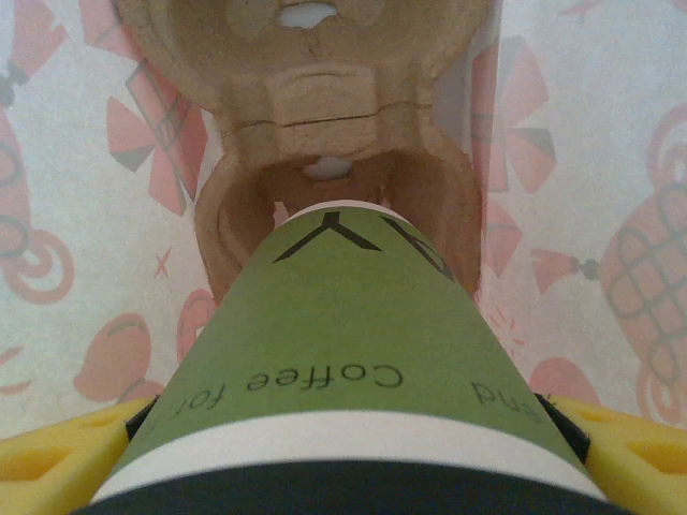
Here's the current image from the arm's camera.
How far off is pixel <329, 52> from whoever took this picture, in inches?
5.3 inches

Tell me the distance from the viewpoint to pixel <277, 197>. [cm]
18.8 centimetres

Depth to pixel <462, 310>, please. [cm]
8.1 centimetres

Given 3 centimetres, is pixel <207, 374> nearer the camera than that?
nope

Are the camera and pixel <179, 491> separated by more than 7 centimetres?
nope

